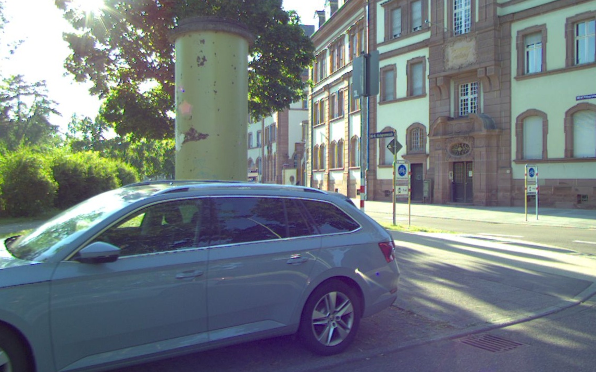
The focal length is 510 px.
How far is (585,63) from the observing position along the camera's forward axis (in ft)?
82.3

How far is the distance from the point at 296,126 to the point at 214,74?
198ft

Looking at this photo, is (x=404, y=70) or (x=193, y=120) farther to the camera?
(x=404, y=70)

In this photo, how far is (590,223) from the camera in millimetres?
18502

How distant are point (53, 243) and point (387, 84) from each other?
34.6 meters

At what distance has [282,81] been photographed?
18503mm

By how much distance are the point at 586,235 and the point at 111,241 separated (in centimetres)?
1384

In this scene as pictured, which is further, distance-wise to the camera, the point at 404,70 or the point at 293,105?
the point at 293,105

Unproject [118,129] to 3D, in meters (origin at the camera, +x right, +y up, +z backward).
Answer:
(-6.39, 1.93, -17.93)

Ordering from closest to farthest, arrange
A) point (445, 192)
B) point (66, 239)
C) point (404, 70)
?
1. point (66, 239)
2. point (445, 192)
3. point (404, 70)

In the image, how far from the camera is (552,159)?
26532 mm

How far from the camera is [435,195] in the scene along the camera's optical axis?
1245 inches

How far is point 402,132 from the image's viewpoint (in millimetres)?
34778

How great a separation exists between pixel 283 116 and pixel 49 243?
6590 cm

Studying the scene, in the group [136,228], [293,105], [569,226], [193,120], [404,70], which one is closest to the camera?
[136,228]

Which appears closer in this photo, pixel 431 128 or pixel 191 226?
pixel 191 226

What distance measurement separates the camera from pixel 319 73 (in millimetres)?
50185

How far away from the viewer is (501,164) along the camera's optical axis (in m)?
28.6

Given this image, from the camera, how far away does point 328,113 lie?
47.5m

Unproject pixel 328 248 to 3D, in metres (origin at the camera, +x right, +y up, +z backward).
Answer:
(0.27, -0.54, -4.60)

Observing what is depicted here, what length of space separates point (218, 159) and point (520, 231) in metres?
10.2

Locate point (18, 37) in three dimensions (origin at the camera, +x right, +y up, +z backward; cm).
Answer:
(-548, 279, -975)

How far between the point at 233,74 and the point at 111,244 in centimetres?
633
